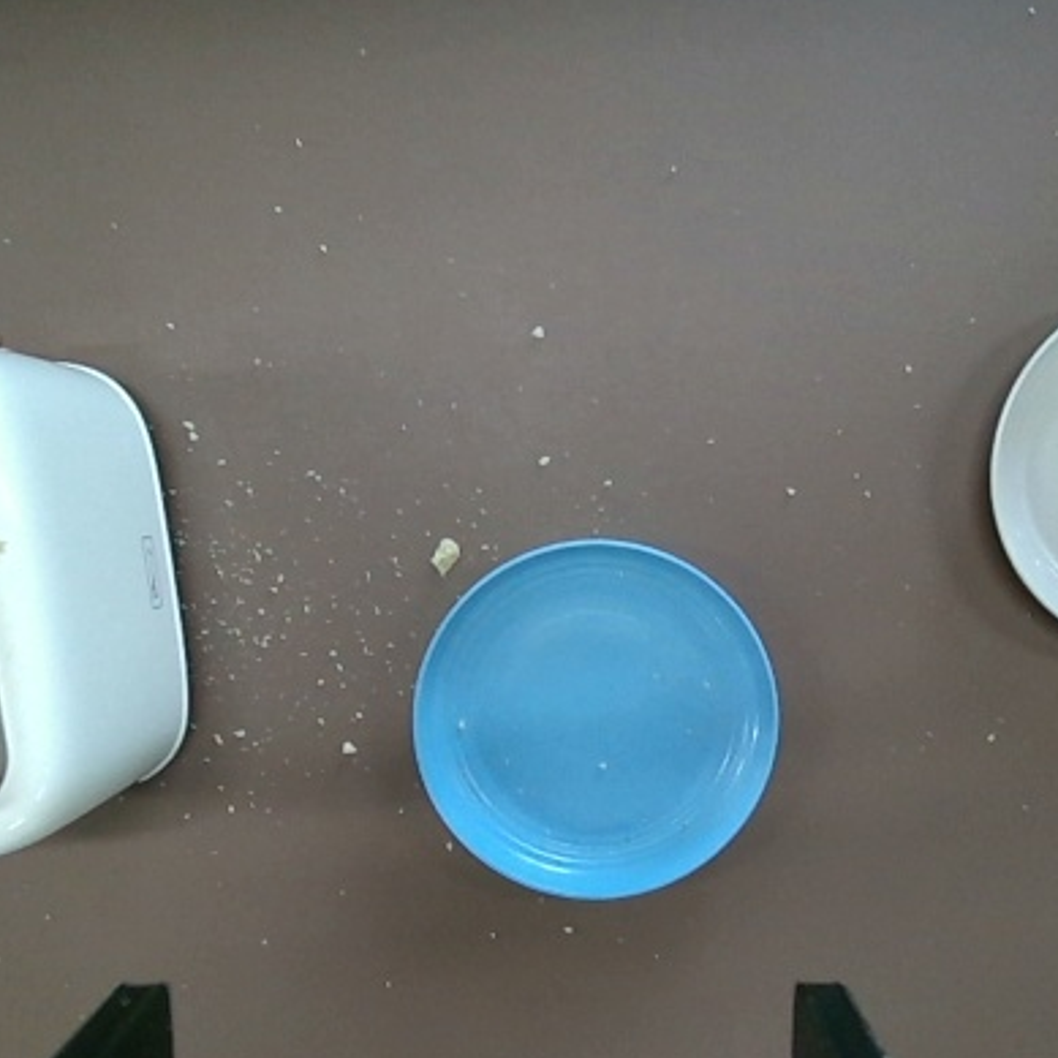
the blue plate breadth ... 19.7 centimetres
the blue plate distance from lens ... 59.0 centimetres
